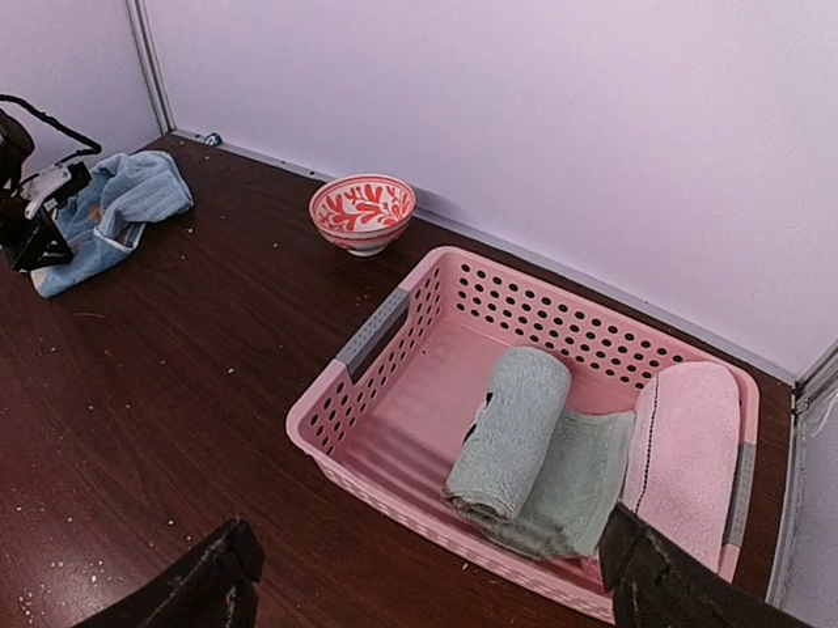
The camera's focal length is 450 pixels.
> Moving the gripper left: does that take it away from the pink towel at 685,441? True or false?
true
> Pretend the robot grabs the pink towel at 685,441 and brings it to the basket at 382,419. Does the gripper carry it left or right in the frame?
left
